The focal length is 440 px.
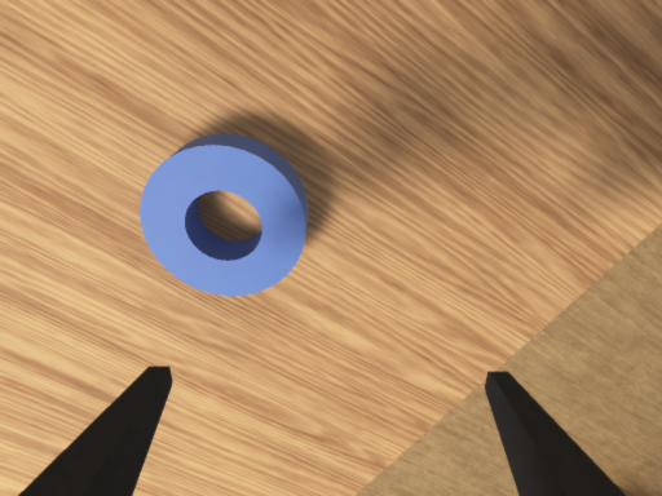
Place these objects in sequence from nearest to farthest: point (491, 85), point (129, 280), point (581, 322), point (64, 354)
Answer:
point (491, 85) < point (129, 280) < point (64, 354) < point (581, 322)

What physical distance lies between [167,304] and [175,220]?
62mm

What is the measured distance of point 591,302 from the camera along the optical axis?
1178 mm

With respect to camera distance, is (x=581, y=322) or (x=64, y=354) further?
(x=581, y=322)

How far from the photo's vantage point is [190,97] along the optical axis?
175 millimetres

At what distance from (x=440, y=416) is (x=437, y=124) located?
0.561 feet

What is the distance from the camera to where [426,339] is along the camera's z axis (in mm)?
231

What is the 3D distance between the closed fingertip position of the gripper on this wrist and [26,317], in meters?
0.178

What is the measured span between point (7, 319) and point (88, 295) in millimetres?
49

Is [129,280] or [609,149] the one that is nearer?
[609,149]

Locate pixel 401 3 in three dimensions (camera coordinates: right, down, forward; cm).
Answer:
(2.6, -9.0, 15.9)

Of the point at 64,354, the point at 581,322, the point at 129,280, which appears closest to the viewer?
the point at 129,280

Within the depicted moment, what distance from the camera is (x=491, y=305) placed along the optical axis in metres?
0.221

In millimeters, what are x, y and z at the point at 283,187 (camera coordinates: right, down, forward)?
(-19, -24, 173)

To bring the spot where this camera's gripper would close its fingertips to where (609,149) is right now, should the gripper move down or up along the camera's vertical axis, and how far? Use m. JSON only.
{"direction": "up", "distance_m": 0.084}

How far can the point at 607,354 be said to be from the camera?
4.136 feet

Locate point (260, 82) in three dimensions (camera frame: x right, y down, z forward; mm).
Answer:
(-28, -66, 172)

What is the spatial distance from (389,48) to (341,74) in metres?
0.020

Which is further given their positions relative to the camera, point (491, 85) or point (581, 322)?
point (581, 322)

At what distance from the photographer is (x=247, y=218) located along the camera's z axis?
0.200m

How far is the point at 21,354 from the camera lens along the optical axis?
0.239 meters

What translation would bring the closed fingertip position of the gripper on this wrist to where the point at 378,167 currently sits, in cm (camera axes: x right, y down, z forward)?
(2.1, -7.8, 4.3)

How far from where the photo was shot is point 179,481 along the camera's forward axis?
11.33 inches

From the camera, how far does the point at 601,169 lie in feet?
0.615

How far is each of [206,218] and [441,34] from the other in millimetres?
125

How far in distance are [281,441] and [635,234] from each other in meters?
0.223

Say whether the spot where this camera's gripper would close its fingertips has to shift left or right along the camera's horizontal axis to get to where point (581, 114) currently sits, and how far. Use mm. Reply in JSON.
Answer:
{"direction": "right", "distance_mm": 102}
